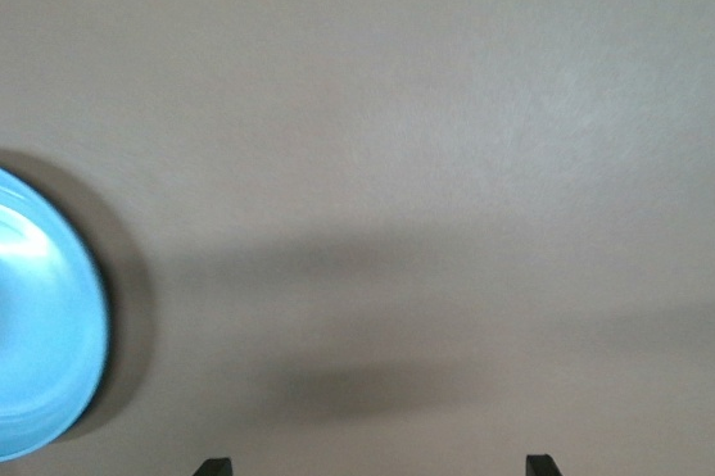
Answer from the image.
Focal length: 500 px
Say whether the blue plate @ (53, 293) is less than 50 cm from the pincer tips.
yep
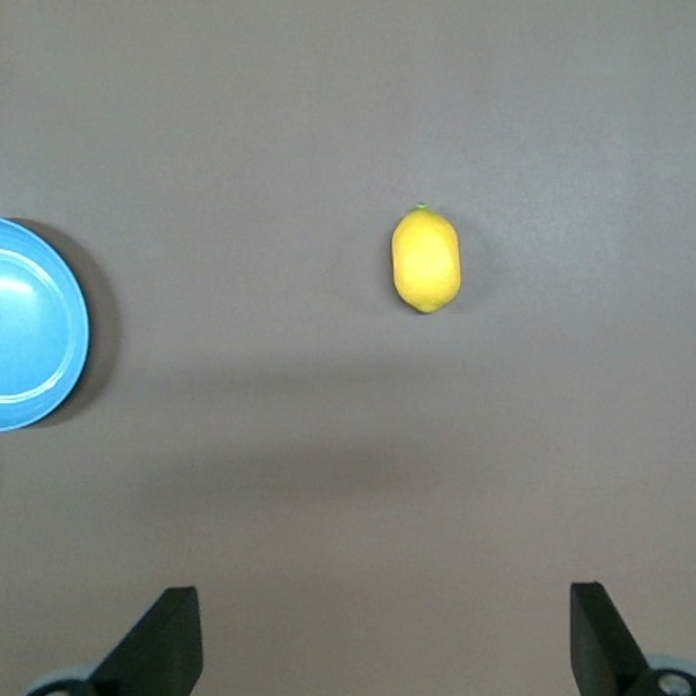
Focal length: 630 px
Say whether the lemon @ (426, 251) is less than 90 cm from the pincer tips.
yep
